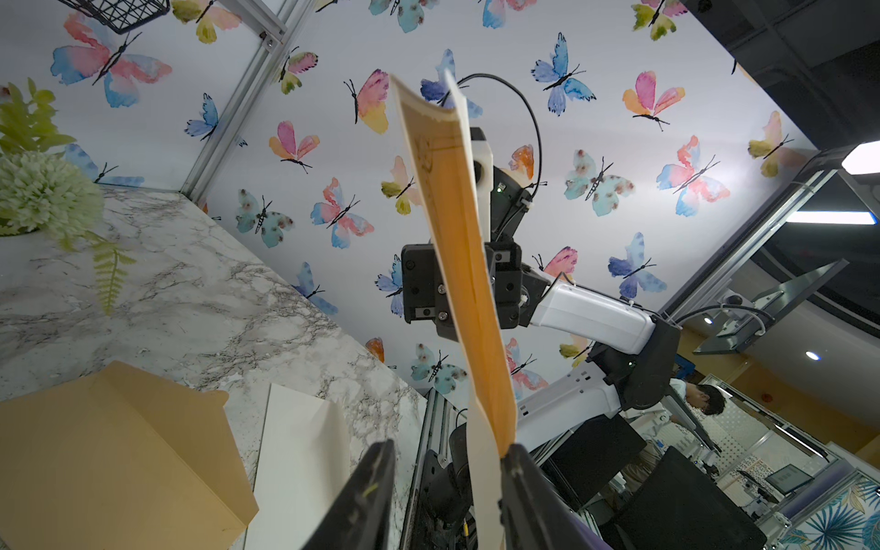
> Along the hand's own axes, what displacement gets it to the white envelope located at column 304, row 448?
left by 19.8 centimetres, down by 30.6 centimetres, forward by 22.6 centimetres
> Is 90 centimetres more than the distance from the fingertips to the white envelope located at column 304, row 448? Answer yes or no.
yes
